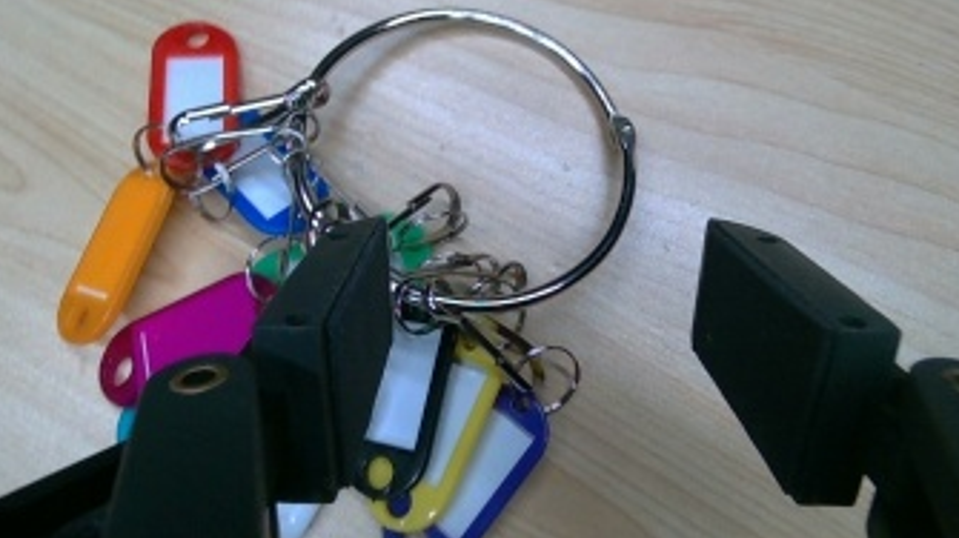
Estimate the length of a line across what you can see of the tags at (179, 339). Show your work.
Actual size: about 4.2 cm
Opposite edges: (100, 382), (254, 300)
Apparent size = sqrt((254 - 100)^2 + (382 - 300)^2) = 174 px
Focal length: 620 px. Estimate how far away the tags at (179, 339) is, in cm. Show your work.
Depth = focal length * actual size / apparent size = 620 * 4.2 / 174 = 15.0 cm
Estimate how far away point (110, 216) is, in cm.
15.2
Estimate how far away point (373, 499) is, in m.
0.137
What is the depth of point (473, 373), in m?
0.144
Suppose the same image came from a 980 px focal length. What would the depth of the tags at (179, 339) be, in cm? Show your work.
Depth = focal length * actual size / apparent size = 980 * 4.2 / 174 = 23.7 cm
